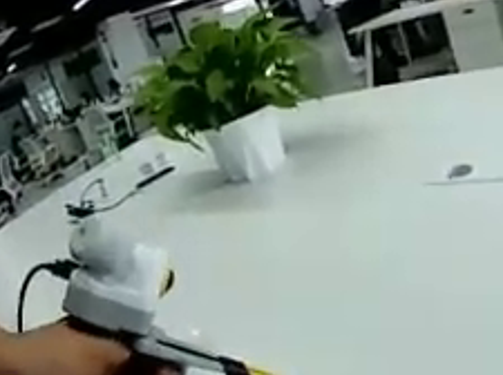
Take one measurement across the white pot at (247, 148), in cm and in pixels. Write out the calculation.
Physical span ≈ 14.0 cm
Opposite edges: (217, 162), (281, 135)
Span in pixels = √((281 − 217)² + (162 − 135)²) = 69 px
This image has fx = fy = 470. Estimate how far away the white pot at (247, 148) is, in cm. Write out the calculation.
Depth = focal length × physical span / span in pixels = 470 × 14.0 / 69 = 95.4 cm
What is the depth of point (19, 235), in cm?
128.6
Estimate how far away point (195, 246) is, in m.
0.738
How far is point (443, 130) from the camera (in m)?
0.829
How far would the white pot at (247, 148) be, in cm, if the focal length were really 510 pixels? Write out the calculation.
Depth = focal length × physical span / span in pixels = 510 × 14.0 / 69 = 103.5 cm
